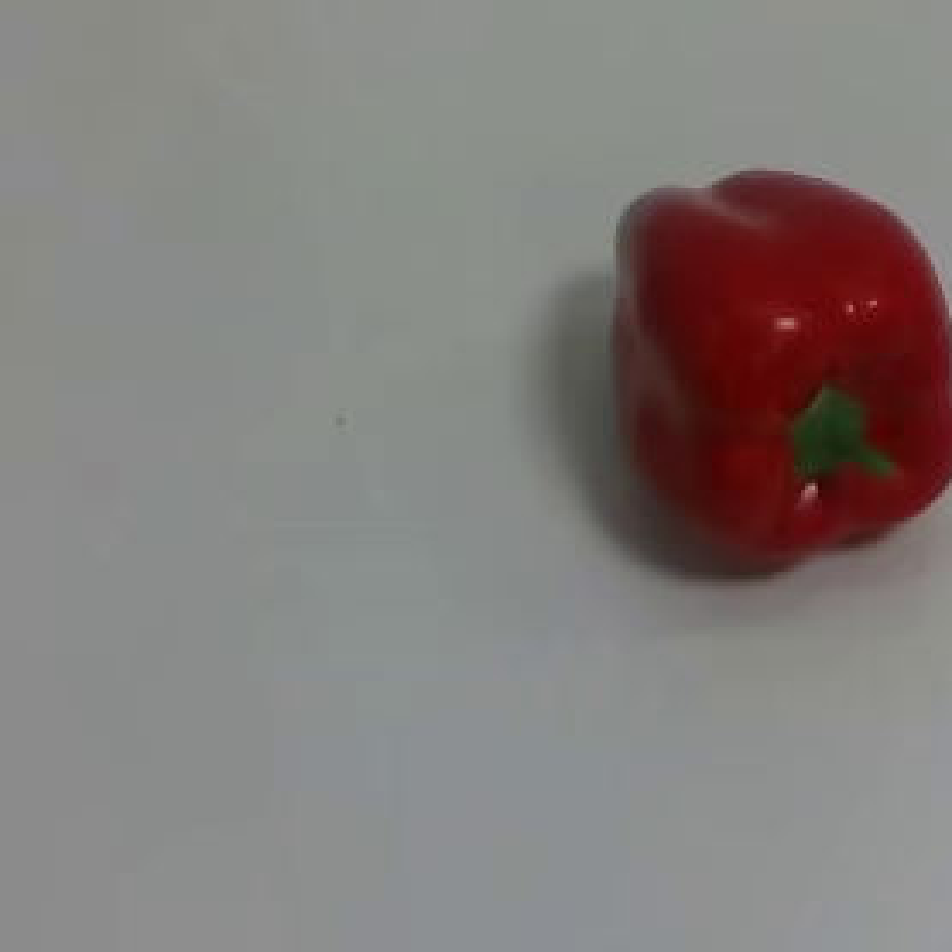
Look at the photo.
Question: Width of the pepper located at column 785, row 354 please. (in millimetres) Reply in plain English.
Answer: The width of the pepper located at column 785, row 354 is 72 mm.

